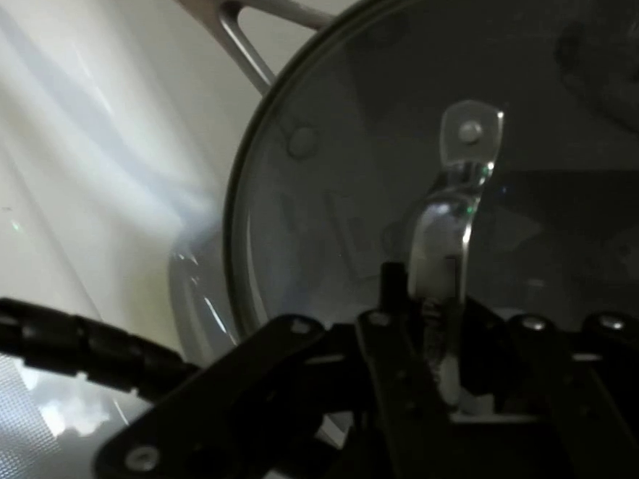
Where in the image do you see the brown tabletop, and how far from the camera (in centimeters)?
brown tabletop not visible

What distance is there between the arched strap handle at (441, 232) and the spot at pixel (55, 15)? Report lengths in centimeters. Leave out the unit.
32.2

